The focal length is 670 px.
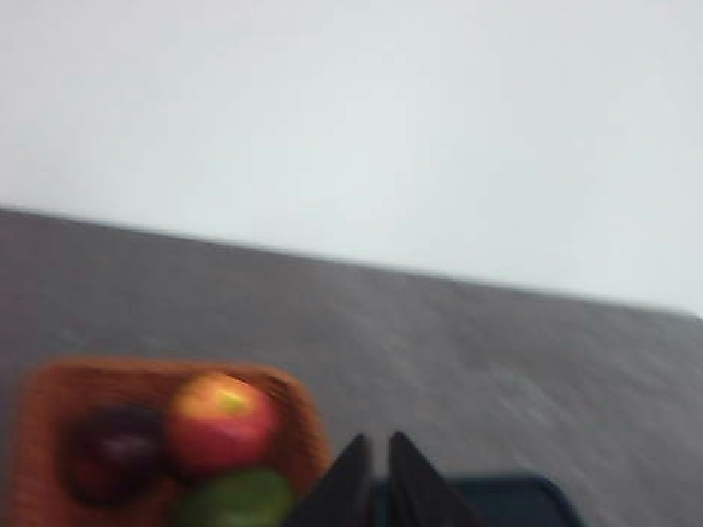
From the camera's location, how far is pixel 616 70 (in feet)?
2.678

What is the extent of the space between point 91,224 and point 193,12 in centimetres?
24.3

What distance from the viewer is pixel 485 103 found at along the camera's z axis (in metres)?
0.789

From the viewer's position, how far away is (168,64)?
66.4 cm

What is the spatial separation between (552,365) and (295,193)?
1.257ft

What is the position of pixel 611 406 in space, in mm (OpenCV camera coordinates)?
(315, 173, 800)

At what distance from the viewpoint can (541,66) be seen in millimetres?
784

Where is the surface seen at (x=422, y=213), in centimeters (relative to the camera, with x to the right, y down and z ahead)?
(9.1, -6.4, 85.5)

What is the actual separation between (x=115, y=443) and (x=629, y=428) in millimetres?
597

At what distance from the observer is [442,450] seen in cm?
61.8

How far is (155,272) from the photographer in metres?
0.694

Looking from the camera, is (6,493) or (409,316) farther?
(409,316)

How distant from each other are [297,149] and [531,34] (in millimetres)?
290

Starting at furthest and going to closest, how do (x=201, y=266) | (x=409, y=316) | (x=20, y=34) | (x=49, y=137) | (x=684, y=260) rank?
1. (x=684, y=260)
2. (x=409, y=316)
3. (x=201, y=266)
4. (x=49, y=137)
5. (x=20, y=34)

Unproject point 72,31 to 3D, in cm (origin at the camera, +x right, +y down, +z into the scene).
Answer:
(-24.8, -20.6, 62.6)

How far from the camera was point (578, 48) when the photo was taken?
785 mm

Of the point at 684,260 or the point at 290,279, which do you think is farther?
the point at 684,260

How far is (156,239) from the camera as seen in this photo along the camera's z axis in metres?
0.748

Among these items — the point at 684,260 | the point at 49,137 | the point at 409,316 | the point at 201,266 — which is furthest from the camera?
the point at 684,260

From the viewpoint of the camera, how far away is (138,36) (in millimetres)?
643

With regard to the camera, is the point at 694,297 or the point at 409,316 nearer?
the point at 409,316

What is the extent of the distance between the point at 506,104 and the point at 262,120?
289 millimetres

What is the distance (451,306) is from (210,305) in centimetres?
32.9
